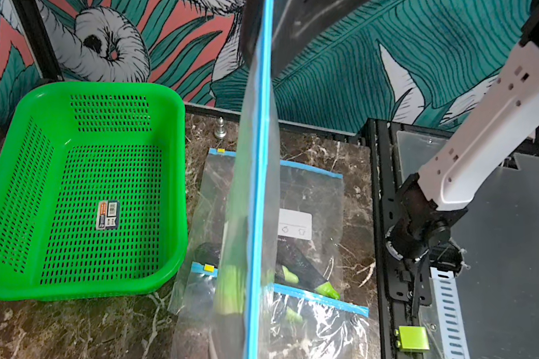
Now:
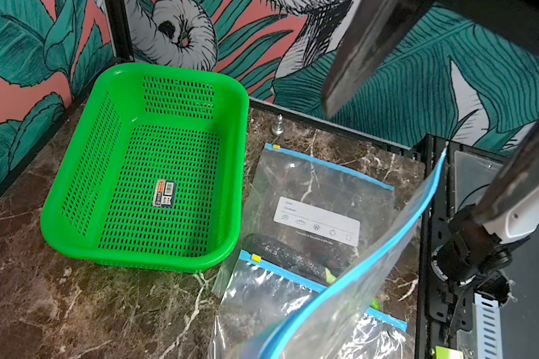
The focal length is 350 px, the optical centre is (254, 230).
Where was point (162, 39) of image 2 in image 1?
[90, 55]
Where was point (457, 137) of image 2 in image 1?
[396, 117]
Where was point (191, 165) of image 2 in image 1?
[133, 182]
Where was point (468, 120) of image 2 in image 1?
[404, 99]
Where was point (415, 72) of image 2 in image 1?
[347, 59]
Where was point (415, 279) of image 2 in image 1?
[372, 263]
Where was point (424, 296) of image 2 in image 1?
[383, 278]
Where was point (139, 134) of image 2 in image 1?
[74, 156]
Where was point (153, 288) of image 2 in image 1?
[105, 316]
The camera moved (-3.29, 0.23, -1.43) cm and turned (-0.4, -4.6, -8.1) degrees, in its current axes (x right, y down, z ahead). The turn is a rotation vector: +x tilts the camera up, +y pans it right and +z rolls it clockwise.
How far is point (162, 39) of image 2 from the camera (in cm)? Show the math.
Same point in image 1: (90, 55)
Lens distortion: small, but non-square pixels can throw off triangulation
Depth ≈ 81.6 cm
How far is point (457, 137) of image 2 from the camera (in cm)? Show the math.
Same point in image 1: (396, 117)
Lens distortion: small, but non-square pixels can throw off triangulation
Depth ≈ 75.3 cm
